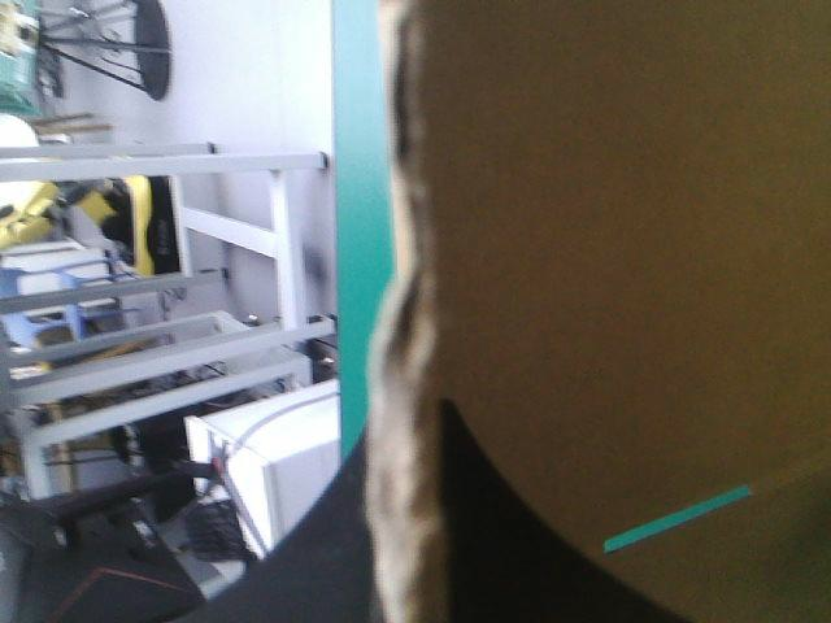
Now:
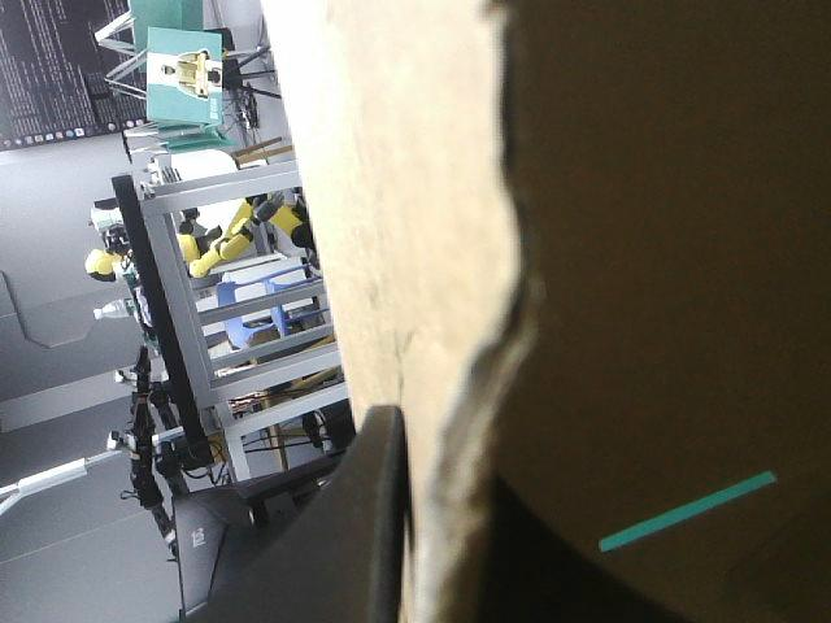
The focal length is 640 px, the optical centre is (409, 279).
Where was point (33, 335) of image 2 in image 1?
out of view
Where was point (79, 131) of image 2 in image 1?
out of view
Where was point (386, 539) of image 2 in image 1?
on the gripper
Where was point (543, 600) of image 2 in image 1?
on the gripper
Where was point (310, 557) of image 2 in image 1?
on the gripper
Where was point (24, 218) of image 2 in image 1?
out of view
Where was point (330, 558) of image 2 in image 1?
on the gripper
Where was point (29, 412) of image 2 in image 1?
out of view
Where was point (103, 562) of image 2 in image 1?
out of view
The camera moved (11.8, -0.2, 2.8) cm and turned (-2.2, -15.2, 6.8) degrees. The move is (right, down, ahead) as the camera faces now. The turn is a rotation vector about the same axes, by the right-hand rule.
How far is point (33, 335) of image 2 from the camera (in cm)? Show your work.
In image 1: out of view, so can't triangulate
Estimated depth ≈ 423.5 cm
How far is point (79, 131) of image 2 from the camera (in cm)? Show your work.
In image 1: out of view, so can't triangulate
Estimated depth ≈ 414.0 cm
